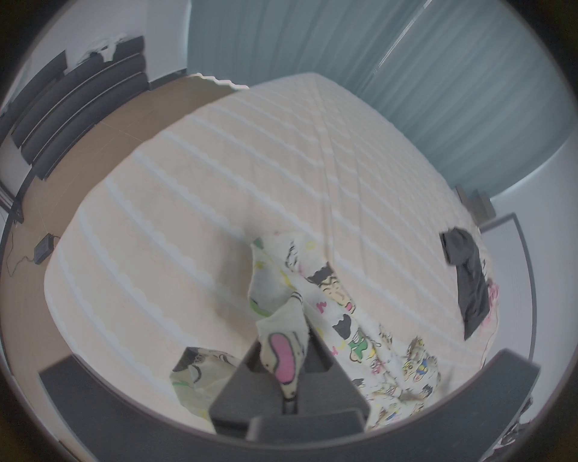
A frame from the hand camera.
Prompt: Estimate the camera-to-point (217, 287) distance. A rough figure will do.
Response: 183 mm

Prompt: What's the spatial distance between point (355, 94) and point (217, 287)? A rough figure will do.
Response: 1427 mm

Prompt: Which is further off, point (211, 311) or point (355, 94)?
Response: point (355, 94)

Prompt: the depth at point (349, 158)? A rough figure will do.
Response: 387 mm

